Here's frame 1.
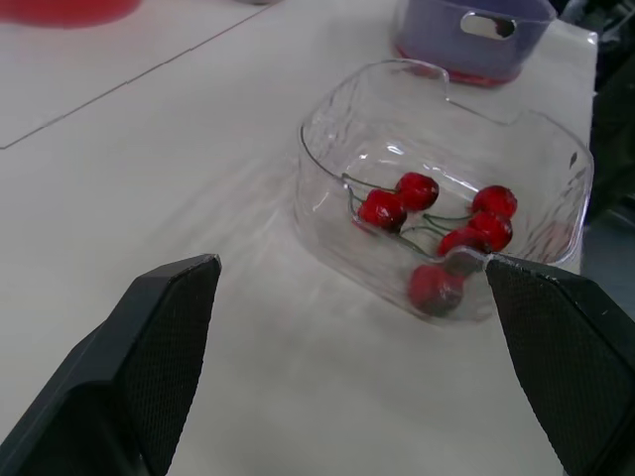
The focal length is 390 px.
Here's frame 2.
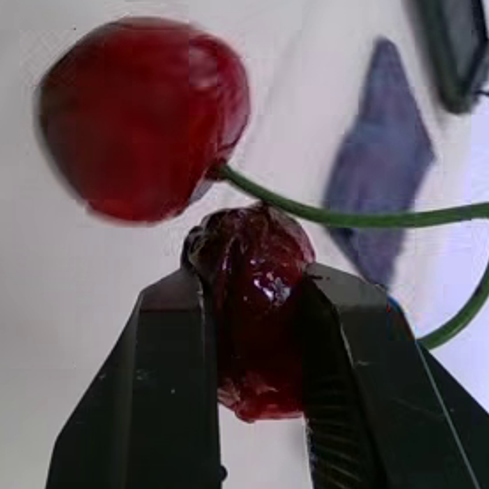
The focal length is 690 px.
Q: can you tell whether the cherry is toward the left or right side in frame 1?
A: right
